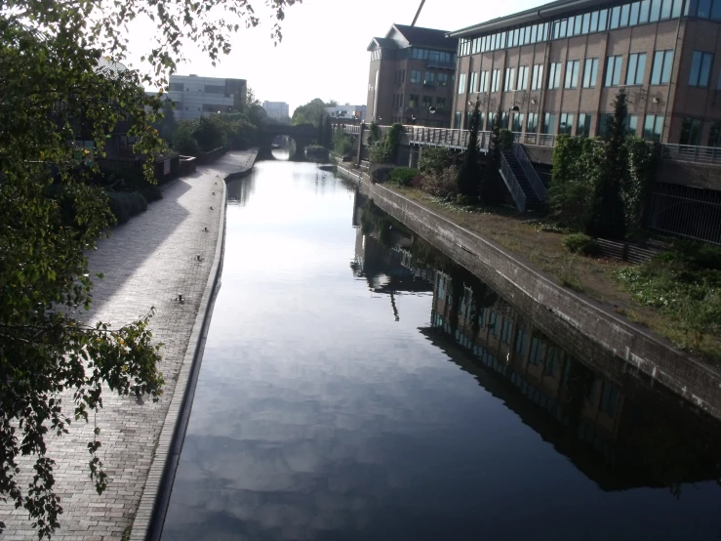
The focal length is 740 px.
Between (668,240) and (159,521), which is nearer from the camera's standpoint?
(159,521)

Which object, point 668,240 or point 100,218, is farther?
point 668,240

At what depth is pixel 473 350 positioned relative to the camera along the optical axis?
19.0 metres

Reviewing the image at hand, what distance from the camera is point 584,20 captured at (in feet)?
133

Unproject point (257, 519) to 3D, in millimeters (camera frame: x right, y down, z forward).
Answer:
(-1392, 3342, 9938)

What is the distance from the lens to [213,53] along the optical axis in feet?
19.1

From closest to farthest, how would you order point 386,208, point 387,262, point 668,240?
1. point 668,240
2. point 387,262
3. point 386,208

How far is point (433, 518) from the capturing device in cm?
1030

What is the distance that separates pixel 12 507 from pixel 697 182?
2455 cm

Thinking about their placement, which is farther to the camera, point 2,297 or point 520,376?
point 520,376

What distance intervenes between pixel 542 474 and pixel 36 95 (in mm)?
9965

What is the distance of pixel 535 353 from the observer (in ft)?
60.4

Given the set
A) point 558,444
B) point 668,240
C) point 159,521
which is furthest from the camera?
point 668,240

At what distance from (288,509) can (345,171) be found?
64049 mm

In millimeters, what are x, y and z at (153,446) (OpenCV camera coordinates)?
(-2790, 2376, 9961)

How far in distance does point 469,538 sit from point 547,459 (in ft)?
10.8

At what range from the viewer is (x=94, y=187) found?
18.4 ft

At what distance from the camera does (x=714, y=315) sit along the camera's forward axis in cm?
1568

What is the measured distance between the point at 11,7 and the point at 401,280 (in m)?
23.0

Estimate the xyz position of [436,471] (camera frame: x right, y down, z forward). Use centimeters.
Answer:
(121, 318, 1170)

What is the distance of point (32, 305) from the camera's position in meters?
4.55

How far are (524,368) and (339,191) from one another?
42.1 meters

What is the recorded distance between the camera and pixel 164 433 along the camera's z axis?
1030cm
